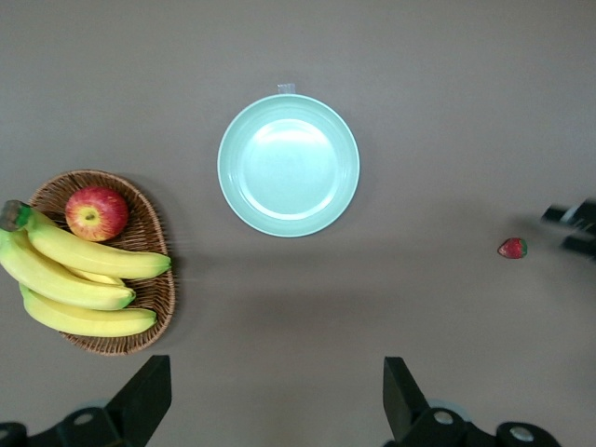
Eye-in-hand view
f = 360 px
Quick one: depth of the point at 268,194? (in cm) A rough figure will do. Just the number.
52
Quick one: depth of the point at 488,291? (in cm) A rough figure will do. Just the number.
55
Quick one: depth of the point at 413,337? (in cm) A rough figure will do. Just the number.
56
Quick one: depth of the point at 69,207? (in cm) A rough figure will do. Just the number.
47
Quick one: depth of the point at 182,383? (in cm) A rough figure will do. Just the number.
58
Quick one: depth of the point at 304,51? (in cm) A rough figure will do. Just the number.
50
